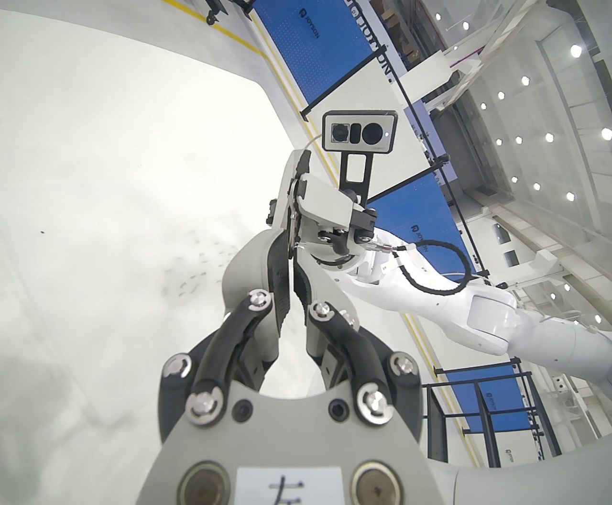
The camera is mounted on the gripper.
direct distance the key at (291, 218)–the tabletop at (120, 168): 21 cm
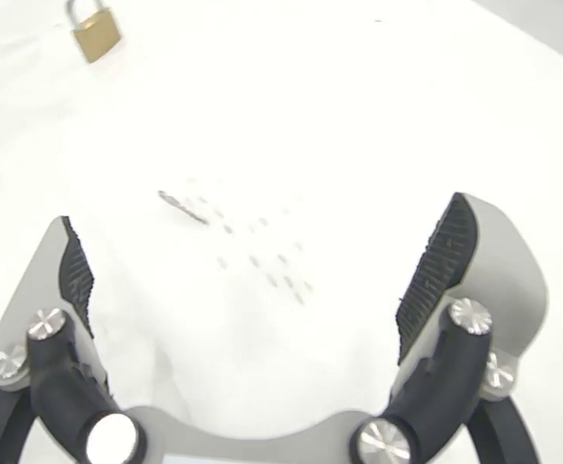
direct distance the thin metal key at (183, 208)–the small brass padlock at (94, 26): 21 cm
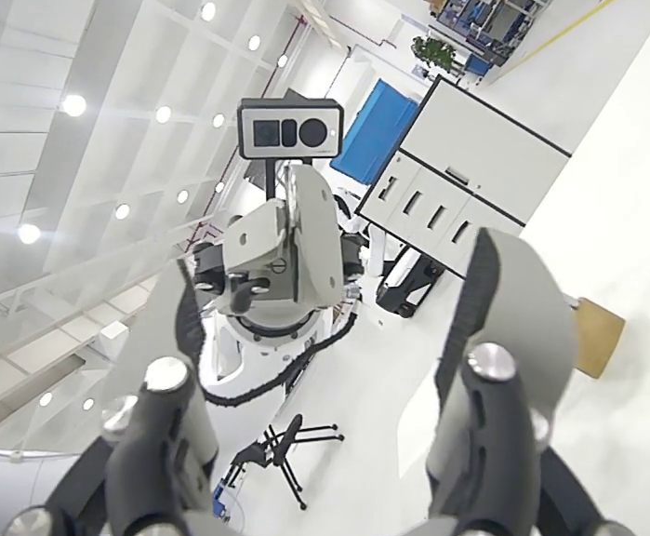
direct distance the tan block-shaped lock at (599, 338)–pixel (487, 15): 579 cm
